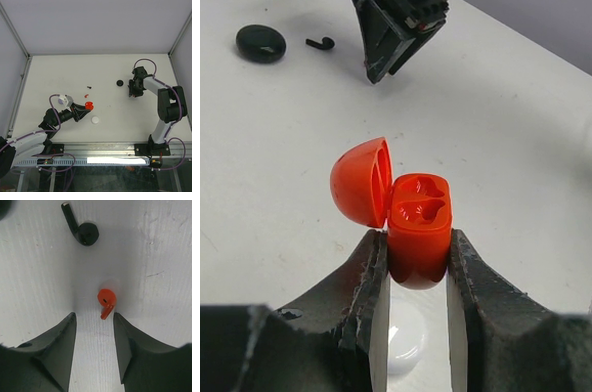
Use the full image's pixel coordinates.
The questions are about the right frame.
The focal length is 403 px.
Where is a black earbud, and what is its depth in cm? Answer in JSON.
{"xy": [324, 44], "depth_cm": 46.3}
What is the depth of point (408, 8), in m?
0.377
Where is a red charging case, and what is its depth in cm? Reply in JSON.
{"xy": [420, 227], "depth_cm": 12.1}
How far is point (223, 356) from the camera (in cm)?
3.2
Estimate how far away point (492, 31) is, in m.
0.654
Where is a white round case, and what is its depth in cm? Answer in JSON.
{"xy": [400, 336], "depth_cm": 26.2}
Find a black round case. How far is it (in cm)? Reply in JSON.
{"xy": [260, 43], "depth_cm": 40.5}
